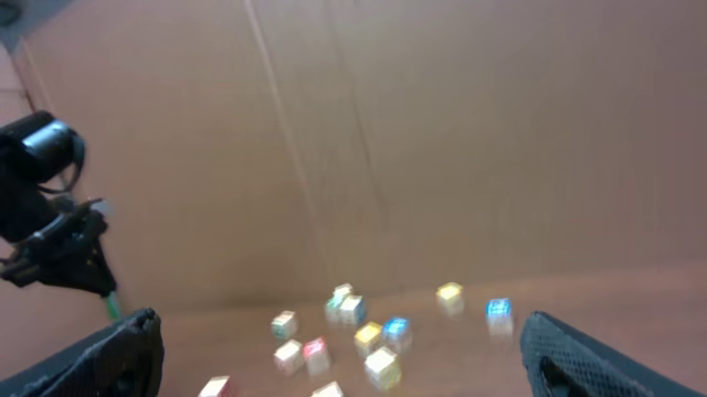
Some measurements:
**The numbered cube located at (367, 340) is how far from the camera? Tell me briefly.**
About 19.2 inches from the camera.

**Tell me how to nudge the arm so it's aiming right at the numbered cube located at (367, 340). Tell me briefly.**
0.8 inches to the right and 12.2 inches down should do it.

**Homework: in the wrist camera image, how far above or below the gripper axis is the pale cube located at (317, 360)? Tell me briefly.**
Looks like 13.4 inches down.

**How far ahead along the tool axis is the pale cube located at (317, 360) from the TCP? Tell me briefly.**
Estimated 11.2 inches.

